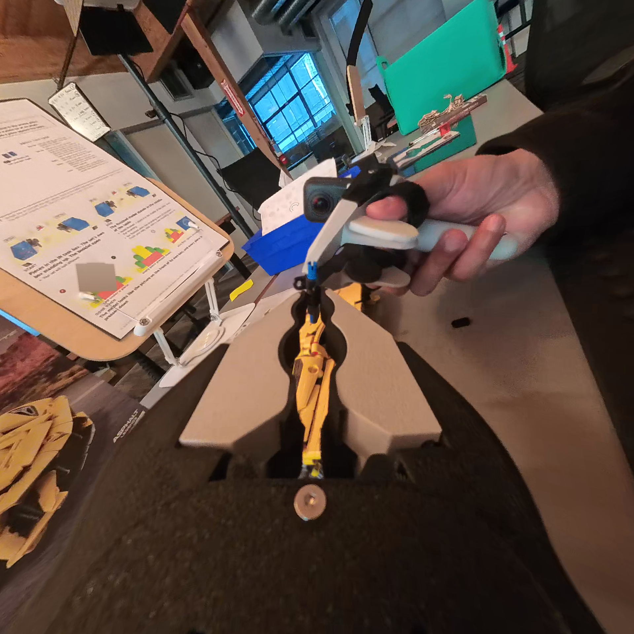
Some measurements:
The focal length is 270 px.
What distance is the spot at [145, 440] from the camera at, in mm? The camera is 64 mm from the spot at [145, 440].
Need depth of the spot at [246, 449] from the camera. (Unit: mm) 64 mm, roughly.
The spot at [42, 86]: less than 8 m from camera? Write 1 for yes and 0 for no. 1
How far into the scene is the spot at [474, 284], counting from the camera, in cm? 27.7 cm or so.
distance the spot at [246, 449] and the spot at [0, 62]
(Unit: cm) Best guess: 499.2 cm.
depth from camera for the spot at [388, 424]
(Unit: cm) Approximately 6.8 cm.
